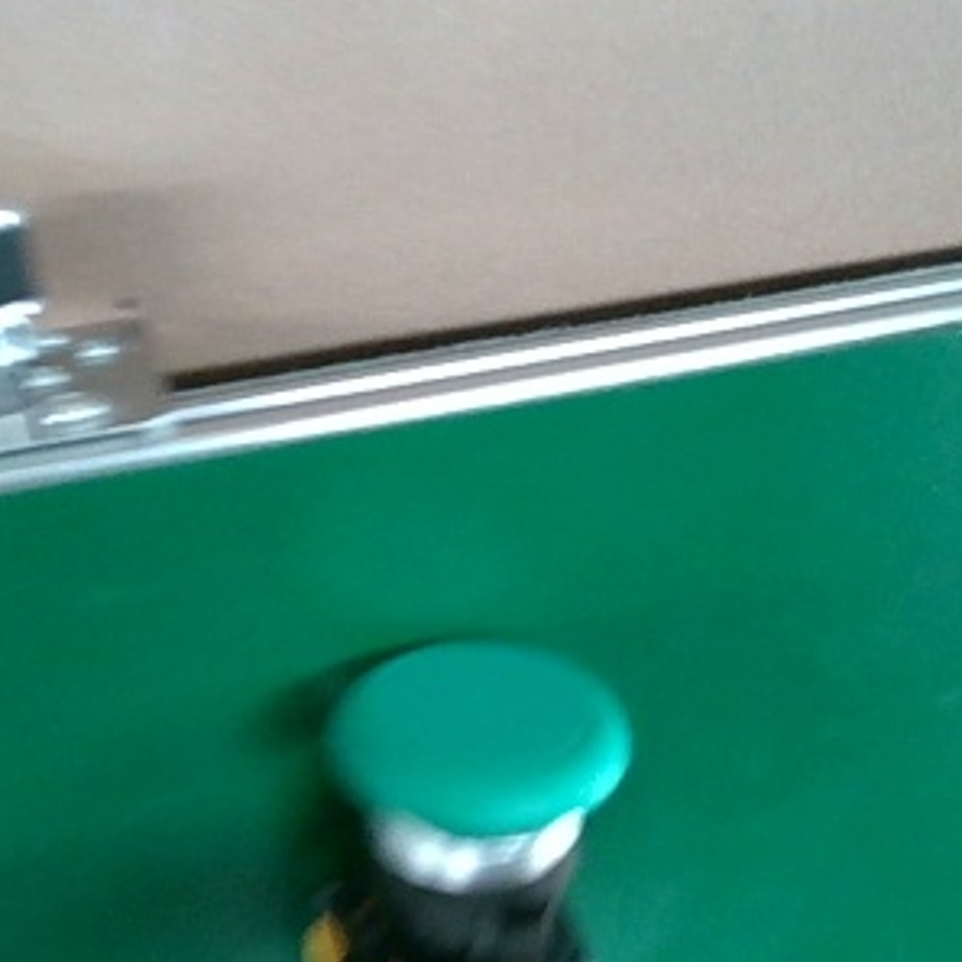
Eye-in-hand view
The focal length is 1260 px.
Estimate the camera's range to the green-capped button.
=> 17.1 centimetres
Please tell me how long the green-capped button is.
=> 4.2 centimetres
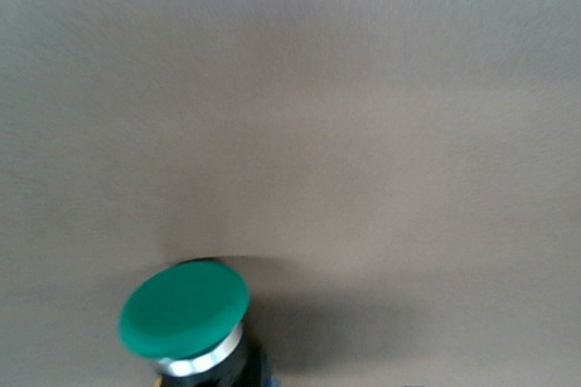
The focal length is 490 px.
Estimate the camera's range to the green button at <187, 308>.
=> 14.4 centimetres
